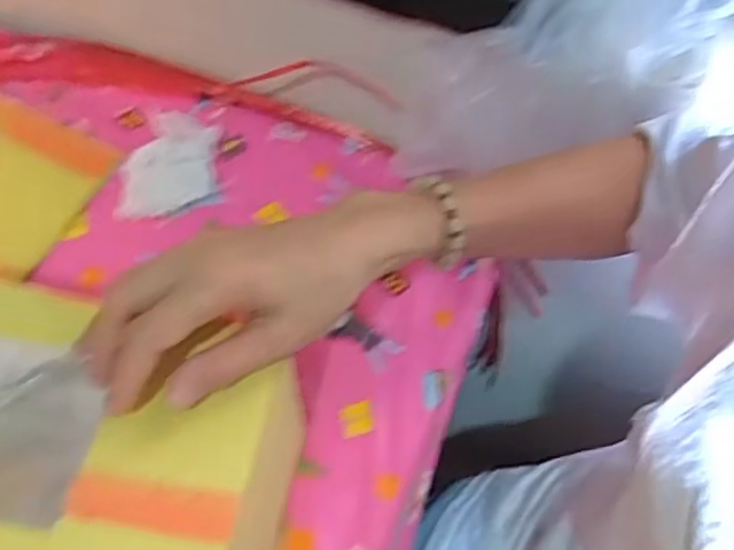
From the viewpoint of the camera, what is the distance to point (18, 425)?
0.374 meters

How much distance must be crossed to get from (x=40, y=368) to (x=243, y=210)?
23.1cm

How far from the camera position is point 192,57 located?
62.6 centimetres

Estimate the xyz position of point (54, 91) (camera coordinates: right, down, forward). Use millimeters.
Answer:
(-257, -151, 622)

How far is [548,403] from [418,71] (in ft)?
1.765

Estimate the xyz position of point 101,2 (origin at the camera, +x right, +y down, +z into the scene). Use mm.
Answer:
(-221, -226, 630)

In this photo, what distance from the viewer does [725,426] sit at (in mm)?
268

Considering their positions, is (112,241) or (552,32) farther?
(112,241)

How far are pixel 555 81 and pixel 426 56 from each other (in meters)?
0.084

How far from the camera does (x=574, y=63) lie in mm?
472

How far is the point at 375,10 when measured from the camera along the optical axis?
511 mm

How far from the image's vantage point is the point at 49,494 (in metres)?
0.356

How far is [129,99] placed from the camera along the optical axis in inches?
24.49

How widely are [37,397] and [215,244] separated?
4.92 inches

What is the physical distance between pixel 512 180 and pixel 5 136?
1.327 ft

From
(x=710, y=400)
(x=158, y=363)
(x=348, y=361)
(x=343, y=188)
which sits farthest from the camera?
(x=343, y=188)

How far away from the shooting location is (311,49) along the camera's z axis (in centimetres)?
56.2

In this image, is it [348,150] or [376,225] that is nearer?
[376,225]

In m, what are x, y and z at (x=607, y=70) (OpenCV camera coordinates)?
(0.151, -0.129, 0.477)

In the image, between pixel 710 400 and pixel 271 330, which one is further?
pixel 271 330

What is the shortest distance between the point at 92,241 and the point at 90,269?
0.071 feet

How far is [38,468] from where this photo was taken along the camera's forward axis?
14.31 inches

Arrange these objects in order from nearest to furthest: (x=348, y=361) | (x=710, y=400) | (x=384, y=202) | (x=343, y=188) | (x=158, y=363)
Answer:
(x=710, y=400)
(x=158, y=363)
(x=384, y=202)
(x=348, y=361)
(x=343, y=188)
